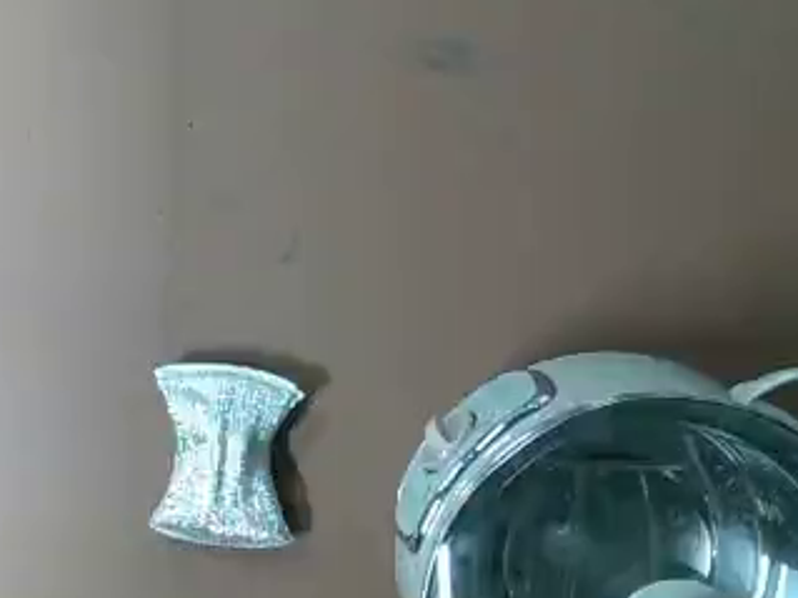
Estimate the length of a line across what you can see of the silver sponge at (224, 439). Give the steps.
Physical size ~ 11.6 cm
Edge pixels: (216, 544), (231, 367)
Size in pixels = sqrt((231 - 216)**2 + (544 - 367)**2) = 178 px
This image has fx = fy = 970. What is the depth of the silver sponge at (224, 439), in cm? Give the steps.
Depth = focal length * physical size / size in pixels = 970 * 11.6 / 178 = 63.2 cm
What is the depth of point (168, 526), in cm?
62.7
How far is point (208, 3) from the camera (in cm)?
58.7
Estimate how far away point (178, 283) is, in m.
0.612
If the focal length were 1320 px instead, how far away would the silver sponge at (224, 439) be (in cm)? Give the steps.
Depth = focal length * physical size / size in pixels = 1320 * 11.6 / 178 = 86.0 cm
